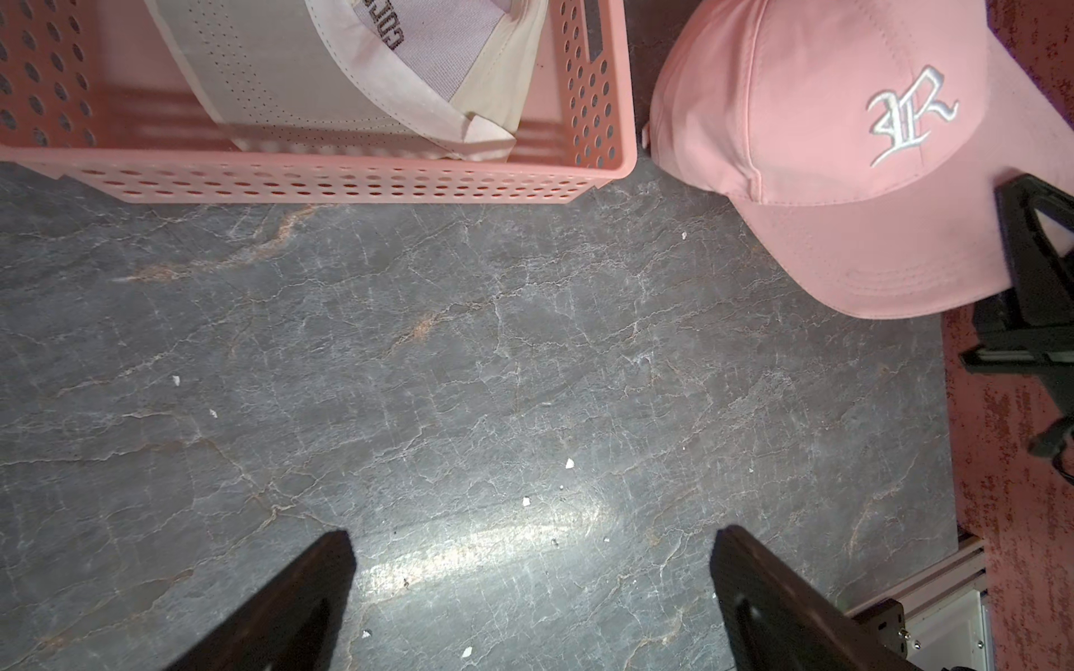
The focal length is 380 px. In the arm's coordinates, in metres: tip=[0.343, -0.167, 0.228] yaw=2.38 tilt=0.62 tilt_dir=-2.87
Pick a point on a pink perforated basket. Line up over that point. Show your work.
Pink perforated basket: at (348, 170)
Going straight down, the gripper lands at: (437, 415)
Offset right in the picture ≈ -0.060 m
Offset up in the picture ≈ 0.143 m
Picture right, in the arm's axes = (cos(yaw), sin(yaw)) = (cos(2.38), sin(2.38)) = (-0.724, 0.690)
Picture up, in the arm's axes = (-sin(yaw), cos(yaw)) = (-0.690, -0.724)
Move = offset right · picture right + offset up · picture up = -0.060 · (-0.724, 0.690) + 0.143 · (-0.690, -0.724) = (-0.055, -0.145) m
New position = tip + move = (0.343, -0.167) + (-0.055, -0.145) = (0.288, -0.312) m
Distance to move = √((-0.055)² + (-0.145)²) = 0.155 m
Lined up already (within 0.02 m)? 0.155 ≥ 0.02, so no
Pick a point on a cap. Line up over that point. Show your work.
Cap: at (814, 145)
Going straight down, the gripper lands at: (437, 415)
Offset right in the picture ≈ 0.215 m
Offset up in the picture ≈ 0.170 m
Picture right, in the arm's axes = (cos(yaw), sin(yaw)) = (cos(2.38), sin(2.38)) = (-0.724, 0.690)
Picture up, in the arm's axes = (-sin(yaw), cos(yaw)) = (-0.690, -0.724)
Move = offset right · picture right + offset up · picture up = 0.215 · (-0.724, 0.690) + 0.170 · (-0.690, -0.724) = (-0.273, 0.025) m
New position = tip + move = (0.343, -0.167) + (-0.273, 0.025) = (0.070, -0.142) m
Distance to move = √((-0.273)² + 0.025²) = 0.274 m
Lined up already (within 0.02 m)? 0.274 ≥ 0.02, so no
